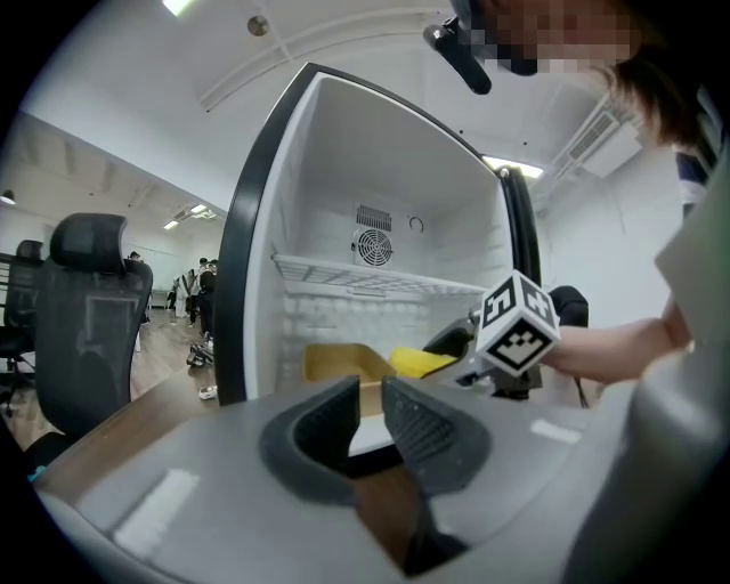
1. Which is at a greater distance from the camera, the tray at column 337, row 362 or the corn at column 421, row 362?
tray
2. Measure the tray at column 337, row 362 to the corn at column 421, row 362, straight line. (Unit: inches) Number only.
6.1
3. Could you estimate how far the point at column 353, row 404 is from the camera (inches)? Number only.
3.8
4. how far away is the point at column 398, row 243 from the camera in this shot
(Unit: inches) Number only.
16.2
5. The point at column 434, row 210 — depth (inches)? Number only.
16.5
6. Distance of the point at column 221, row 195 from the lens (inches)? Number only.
73.1
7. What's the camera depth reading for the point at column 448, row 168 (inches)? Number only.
10.9
